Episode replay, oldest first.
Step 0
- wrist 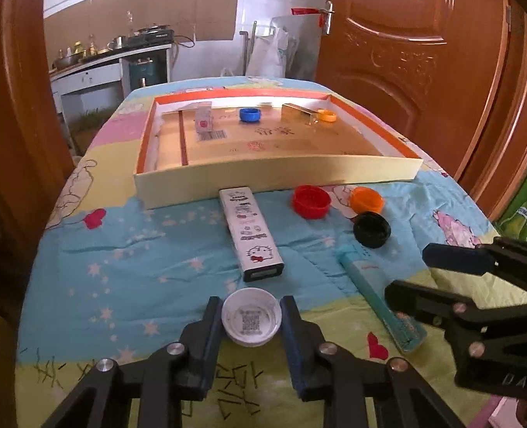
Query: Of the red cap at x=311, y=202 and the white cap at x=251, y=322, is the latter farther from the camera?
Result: no
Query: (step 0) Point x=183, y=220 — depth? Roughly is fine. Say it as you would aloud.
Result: seventeen centimetres
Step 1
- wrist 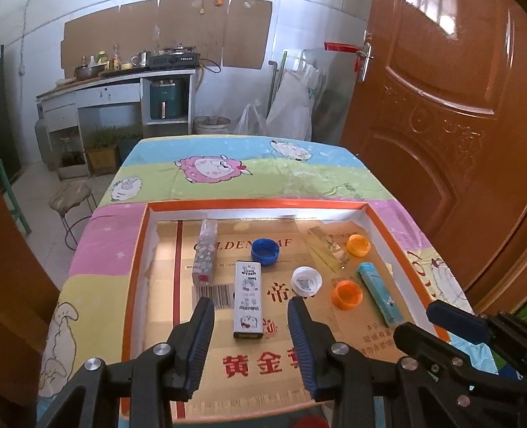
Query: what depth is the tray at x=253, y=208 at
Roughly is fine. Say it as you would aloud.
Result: twenty-nine centimetres
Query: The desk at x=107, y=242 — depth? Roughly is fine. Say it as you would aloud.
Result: twenty-four centimetres
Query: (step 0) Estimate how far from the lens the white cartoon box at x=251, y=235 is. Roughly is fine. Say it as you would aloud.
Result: fifteen centimetres
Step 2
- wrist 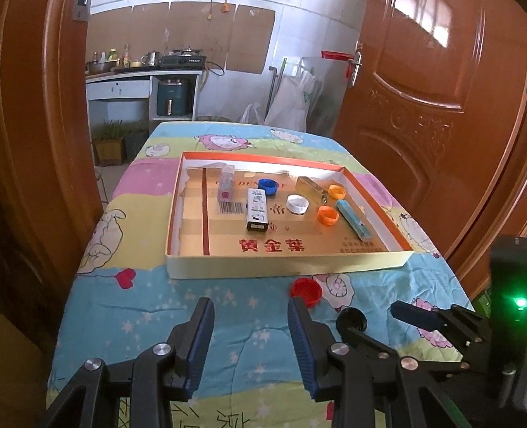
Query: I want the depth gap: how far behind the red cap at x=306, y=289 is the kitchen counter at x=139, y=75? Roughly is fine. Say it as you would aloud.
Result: one hundred one centimetres
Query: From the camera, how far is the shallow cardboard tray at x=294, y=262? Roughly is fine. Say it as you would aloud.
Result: twenty-three centimetres
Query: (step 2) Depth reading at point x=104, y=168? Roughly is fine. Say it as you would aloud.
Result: one hundred fifty-five centimetres
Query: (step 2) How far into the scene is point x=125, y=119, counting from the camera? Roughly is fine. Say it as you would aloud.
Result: one hundred sixty-three centimetres
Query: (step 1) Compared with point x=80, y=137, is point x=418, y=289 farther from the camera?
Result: no
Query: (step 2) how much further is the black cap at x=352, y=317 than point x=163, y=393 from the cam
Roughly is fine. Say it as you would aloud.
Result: fifteen centimetres
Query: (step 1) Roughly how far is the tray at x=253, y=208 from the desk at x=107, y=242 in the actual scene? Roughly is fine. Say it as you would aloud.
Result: nineteen centimetres
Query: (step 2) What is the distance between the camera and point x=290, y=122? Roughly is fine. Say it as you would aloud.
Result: one hundred forty-eight centimetres
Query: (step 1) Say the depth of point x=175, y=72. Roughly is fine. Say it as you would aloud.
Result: one hundred eighteen centimetres
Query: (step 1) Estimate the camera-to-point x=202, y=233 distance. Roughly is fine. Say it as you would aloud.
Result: twenty-five centimetres
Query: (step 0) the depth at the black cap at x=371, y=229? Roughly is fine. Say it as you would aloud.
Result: seventeen centimetres
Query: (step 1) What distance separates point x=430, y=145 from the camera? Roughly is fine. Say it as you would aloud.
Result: fifty-seven centimetres
